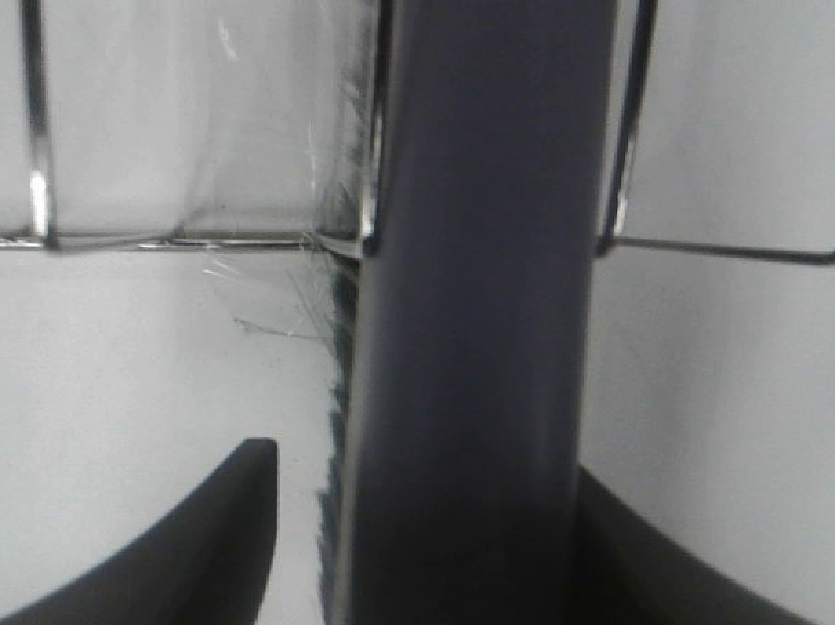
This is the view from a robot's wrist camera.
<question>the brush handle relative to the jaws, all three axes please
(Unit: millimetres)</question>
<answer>10 mm right, 36 mm up, 13 mm back</answer>
